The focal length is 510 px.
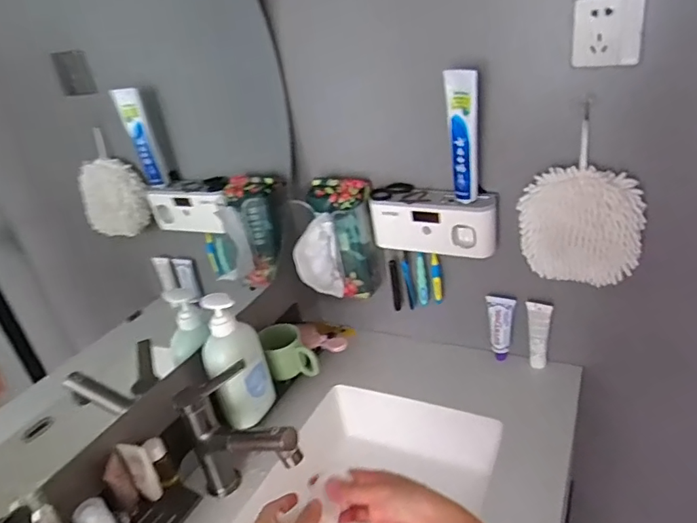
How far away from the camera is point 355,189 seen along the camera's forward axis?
0.896 meters

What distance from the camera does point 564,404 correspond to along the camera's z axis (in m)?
0.902

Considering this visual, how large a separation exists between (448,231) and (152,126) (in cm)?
68.7

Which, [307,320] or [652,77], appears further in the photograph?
[307,320]

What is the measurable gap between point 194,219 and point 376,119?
17.20 inches

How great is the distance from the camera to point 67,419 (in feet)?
3.657

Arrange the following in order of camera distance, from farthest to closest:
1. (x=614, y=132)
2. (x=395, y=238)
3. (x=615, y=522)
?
(x=615, y=522) → (x=395, y=238) → (x=614, y=132)

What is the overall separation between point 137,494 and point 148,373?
0.551 ft

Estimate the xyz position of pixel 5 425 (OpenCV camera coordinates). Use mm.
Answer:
(-669, 322, 1060)

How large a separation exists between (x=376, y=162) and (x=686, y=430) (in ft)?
3.415

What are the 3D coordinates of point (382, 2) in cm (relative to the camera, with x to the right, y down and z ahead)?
(6.4, -47.8, 93.4)

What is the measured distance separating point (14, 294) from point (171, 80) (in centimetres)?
86.5

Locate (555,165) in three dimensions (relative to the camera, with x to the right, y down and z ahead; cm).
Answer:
(31.0, -14.4, 73.3)

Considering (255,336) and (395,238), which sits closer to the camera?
(255,336)

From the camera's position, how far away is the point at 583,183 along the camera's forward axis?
0.702 m

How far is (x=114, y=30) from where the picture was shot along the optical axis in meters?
1.200

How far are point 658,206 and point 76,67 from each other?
114.6 centimetres

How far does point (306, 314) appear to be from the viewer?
107.6cm

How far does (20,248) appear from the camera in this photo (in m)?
1.590

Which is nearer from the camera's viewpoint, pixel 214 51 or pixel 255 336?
pixel 255 336

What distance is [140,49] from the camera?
1.200 meters

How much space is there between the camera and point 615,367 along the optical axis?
1.325 meters

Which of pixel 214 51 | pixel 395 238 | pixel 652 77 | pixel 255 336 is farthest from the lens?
pixel 214 51
